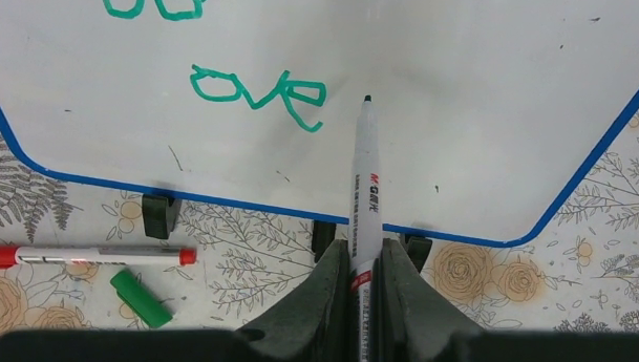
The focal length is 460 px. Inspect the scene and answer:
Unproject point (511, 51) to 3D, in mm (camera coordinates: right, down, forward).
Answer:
(82, -55, 187)

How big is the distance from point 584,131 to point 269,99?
15.4 cm

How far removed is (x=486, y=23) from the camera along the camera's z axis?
18.0 cm

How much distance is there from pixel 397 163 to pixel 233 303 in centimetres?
13.8

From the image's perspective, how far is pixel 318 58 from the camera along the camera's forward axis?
200 millimetres

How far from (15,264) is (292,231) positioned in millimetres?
163

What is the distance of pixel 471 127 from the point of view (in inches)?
8.55

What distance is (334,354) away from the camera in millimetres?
83

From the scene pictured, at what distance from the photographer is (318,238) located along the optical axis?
0.28 m

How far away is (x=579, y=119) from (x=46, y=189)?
0.996 feet

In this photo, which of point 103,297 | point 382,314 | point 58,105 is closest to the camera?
point 382,314

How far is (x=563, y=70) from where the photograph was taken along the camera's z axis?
189mm

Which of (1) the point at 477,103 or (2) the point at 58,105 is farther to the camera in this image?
(2) the point at 58,105

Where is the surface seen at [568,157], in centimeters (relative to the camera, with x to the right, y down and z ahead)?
(12.9, -1.2, 22.3)

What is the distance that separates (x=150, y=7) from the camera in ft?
0.63

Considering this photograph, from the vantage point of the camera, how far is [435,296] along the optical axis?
0.10m

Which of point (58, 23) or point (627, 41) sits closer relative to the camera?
point (627, 41)
